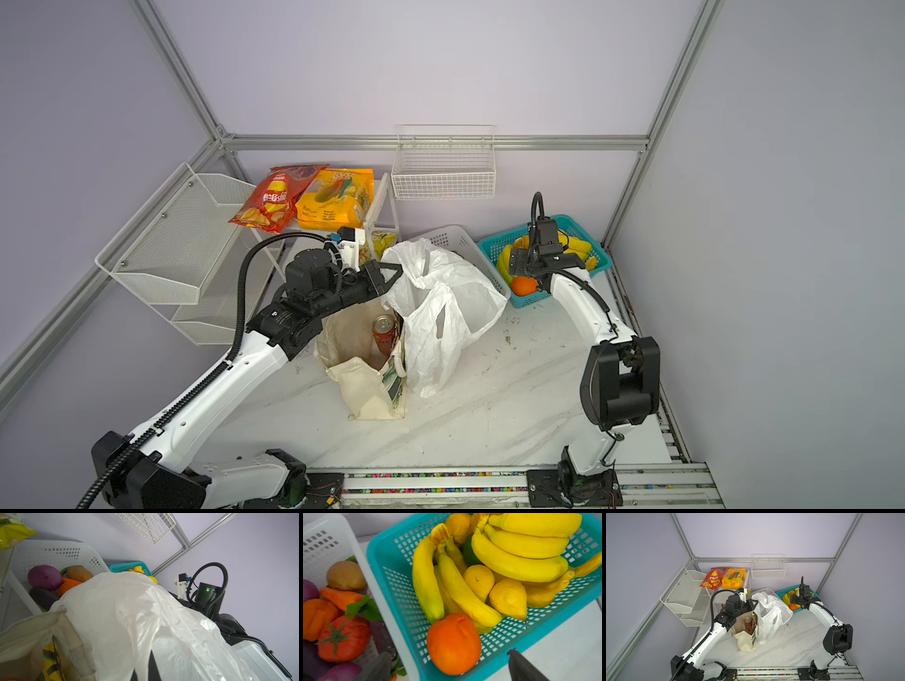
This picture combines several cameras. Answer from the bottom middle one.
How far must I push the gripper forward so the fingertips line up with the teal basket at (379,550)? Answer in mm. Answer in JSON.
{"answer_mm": 180}

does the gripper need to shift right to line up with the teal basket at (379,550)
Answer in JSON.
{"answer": false}

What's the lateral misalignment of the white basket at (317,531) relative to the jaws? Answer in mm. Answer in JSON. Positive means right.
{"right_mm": -253}

